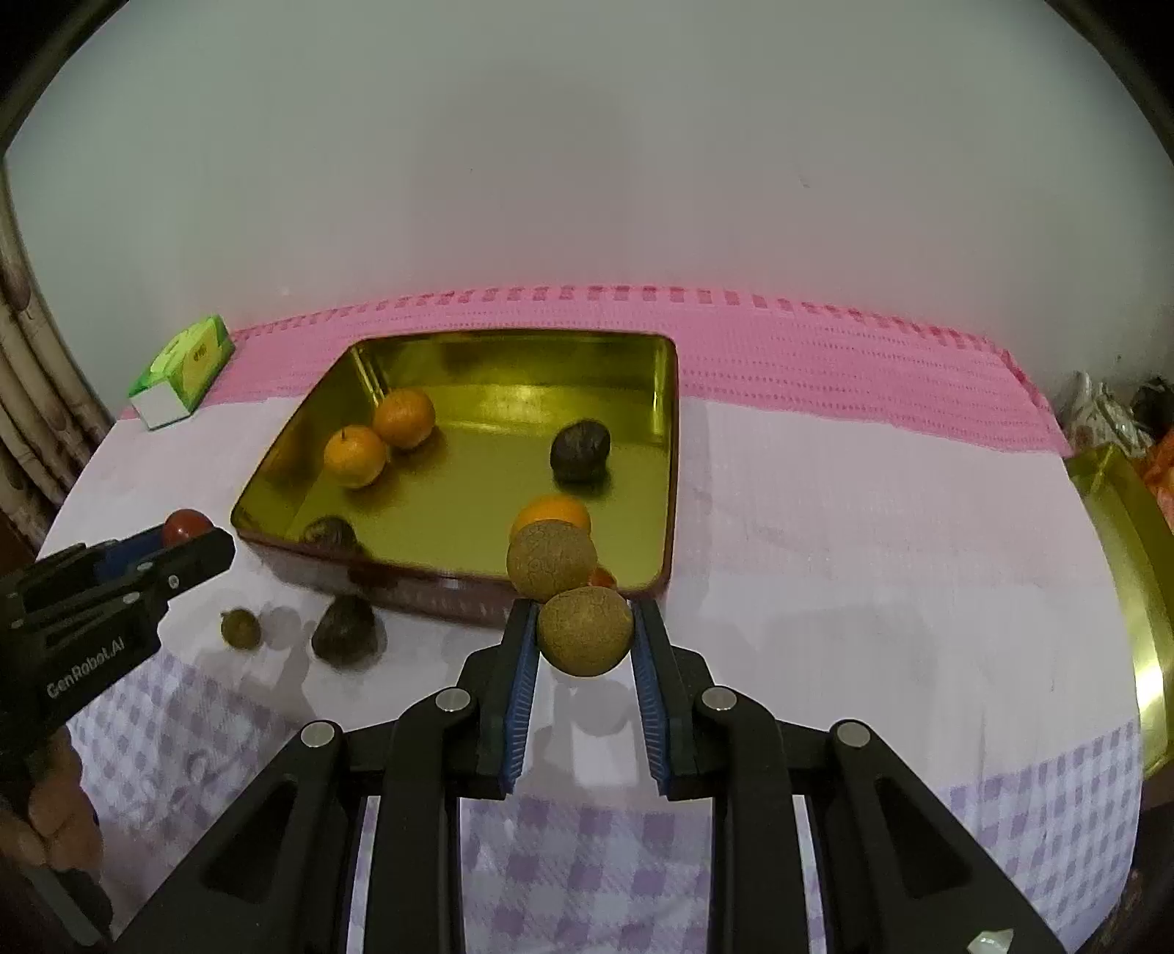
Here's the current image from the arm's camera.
Does the dark fruit at pixel column 580, row 448 measure narrower than 1.4 centimetres? (Y/N)
N
What displacement of the dark fruit at pixel column 580, row 448, in camera-frame left/right, up/down and forward/back, would make it coincide with the shiny gold tin at pixel column 430, row 525? No need to be exact.
left 9 centimetres; down 4 centimetres; forward 0 centimetres
